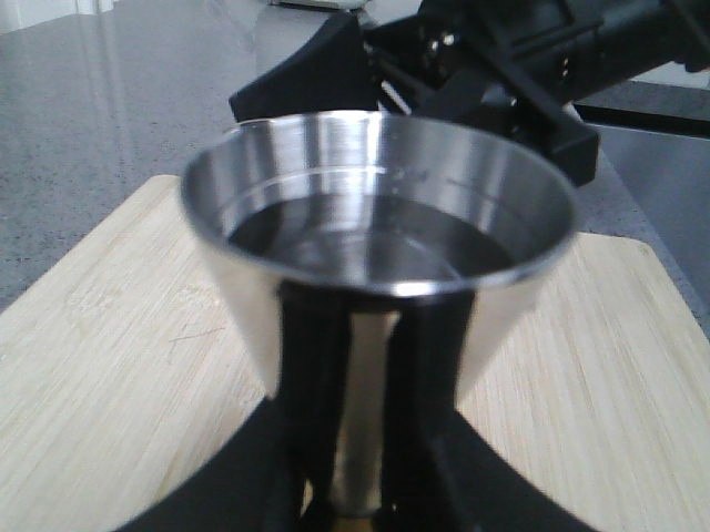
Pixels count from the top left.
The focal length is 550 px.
Q1. What's the length of the vector from the jigger at pixel [377, 212] to the point at [327, 242]? Report lengths in m. Leave out the unit.
A1. 0.009

Q2. For this photo, is the point at [630, 505] or the point at [327, 242] closer to the camera?
A2. point at [327, 242]

Q3. For the jigger at pixel [377, 212] and the point at [366, 439], how much farther from the camera is the first? Report lengths in m. Leave out the unit.
A3. 0.022

Q4. how far is the point at [630, 505] from the point at [488, 510] in real life
Report lengths in m. Leave out the unit.
A4. 0.124

Q5. Is the point at [335, 89] at a shallower depth than the point at [148, 454]? Answer yes or no.
A5. no

